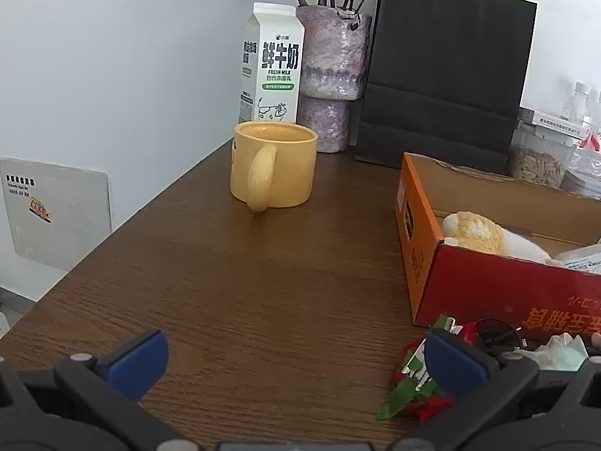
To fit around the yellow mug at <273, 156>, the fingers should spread 3.6 inches.
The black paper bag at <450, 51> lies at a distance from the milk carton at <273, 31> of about 10.8 inches.
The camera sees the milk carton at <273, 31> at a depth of 20.9 inches.
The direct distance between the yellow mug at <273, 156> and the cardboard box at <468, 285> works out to 8.9 inches.
